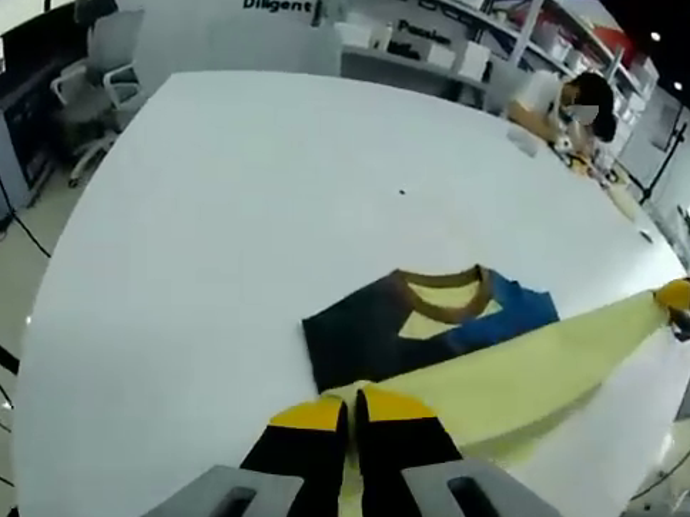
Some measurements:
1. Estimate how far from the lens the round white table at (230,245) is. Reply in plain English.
From where the picture was taken, the round white table at (230,245) is about 31.0 cm away.
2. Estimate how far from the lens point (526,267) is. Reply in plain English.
From where the picture was taken, point (526,267) is about 40.5 cm away.
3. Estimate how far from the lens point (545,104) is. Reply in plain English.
From where the picture was taken, point (545,104) is about 105.0 cm away.
